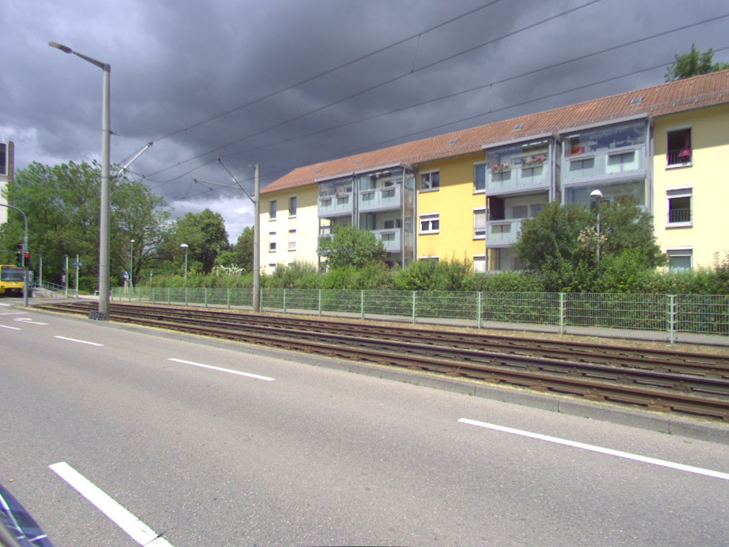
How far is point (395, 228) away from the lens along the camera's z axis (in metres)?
30.1

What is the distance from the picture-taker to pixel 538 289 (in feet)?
48.9

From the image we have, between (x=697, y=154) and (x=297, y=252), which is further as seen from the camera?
(x=297, y=252)

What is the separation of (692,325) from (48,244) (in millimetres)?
67961

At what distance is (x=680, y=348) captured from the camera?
1009 cm

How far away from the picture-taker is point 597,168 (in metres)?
20.7

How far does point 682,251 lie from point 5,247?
81.2 metres

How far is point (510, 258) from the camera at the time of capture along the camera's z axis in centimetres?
2503

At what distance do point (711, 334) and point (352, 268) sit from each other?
14.1 meters

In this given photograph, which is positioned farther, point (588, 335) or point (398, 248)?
point (398, 248)

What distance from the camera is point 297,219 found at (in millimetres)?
36143

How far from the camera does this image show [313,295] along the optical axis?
22.9 metres

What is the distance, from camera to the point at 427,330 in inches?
539

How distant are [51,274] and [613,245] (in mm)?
67084

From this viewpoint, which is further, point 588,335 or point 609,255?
point 609,255

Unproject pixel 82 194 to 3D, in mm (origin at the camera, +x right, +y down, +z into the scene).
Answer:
(-37019, -10078, 59394)

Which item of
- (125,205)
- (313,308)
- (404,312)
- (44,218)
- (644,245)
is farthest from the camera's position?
(44,218)

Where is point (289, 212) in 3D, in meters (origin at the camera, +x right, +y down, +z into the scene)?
(-6.10, -4.84, 37.03)

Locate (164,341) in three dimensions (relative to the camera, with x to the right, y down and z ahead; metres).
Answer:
(-4.78, 1.58, 10.83)

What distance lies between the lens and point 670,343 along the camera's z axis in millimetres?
10635

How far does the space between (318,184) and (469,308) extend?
20866 mm

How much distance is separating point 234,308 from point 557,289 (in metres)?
16.1

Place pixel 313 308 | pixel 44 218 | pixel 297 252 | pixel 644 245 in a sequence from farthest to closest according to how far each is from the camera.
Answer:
pixel 44 218 > pixel 297 252 > pixel 313 308 > pixel 644 245
